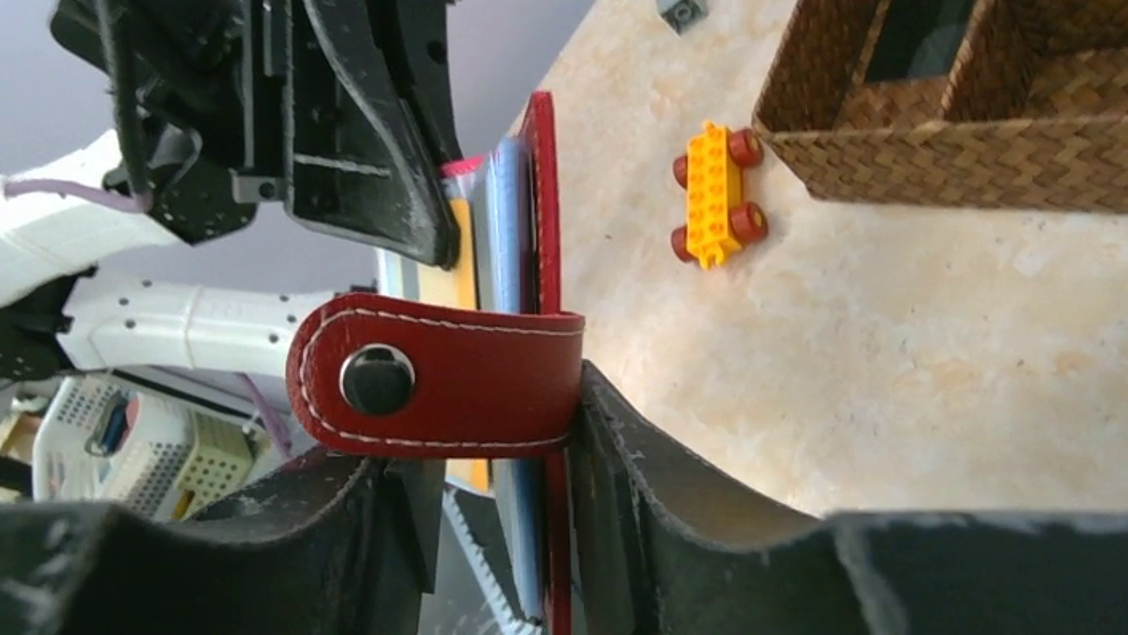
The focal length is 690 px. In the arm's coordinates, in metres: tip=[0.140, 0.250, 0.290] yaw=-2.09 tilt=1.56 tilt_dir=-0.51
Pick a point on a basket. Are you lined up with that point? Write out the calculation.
Basket: pixel (1049, 128)
Going straight down, the gripper lands at: (955, 605)
Error right in the picture ≈ 0.123 m
Error up in the picture ≈ 0.150 m
Picture right, in the arm's axes = (cos(yaw), sin(yaw)) = (cos(-2.09), sin(-2.09)) = (-0.496, -0.868)
Picture up, in the arm's axes = (-sin(yaw), cos(yaw)) = (0.868, -0.496)
Move = error right × picture right + error up × picture up = 0.123 × (-0.496, -0.868) + 0.150 × (0.868, -0.496) = (0.069, -0.181) m
Target = tip + move = (0.140, 0.250) + (0.069, -0.181) = (0.209, 0.069) m
Length of the move = √(0.069² + (-0.181)²) = 0.194 m
Lined up (within 0.02 m)? 0.194 ≥ 0.02, so no
